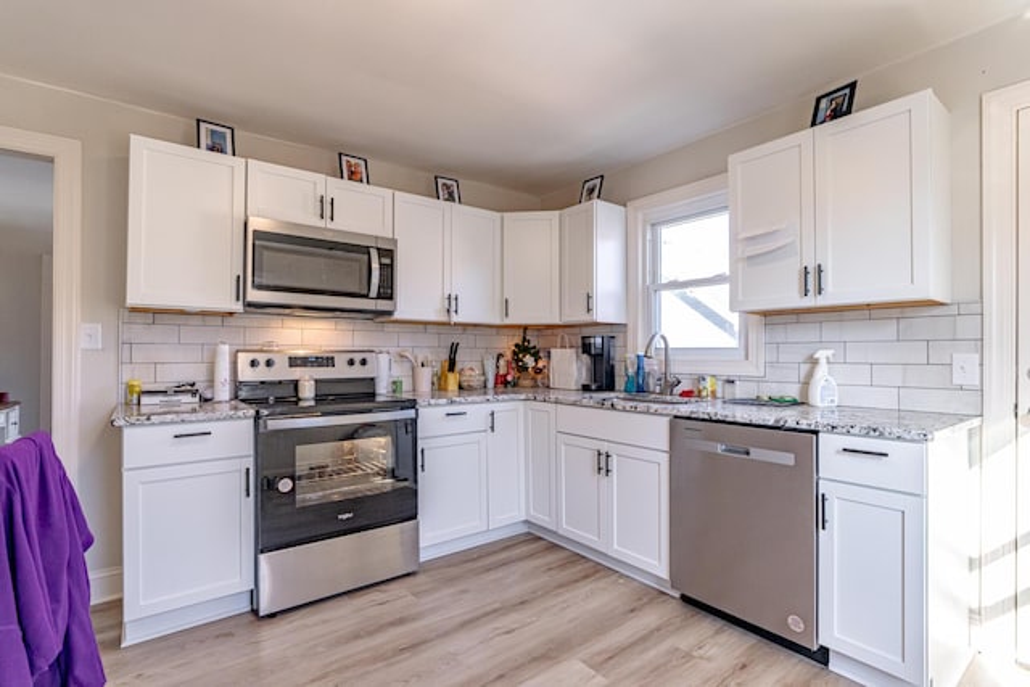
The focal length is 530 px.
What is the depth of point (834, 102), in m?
2.277
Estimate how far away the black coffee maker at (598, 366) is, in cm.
346.7
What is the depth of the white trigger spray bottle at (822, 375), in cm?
238.9
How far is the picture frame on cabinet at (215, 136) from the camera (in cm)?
267.8
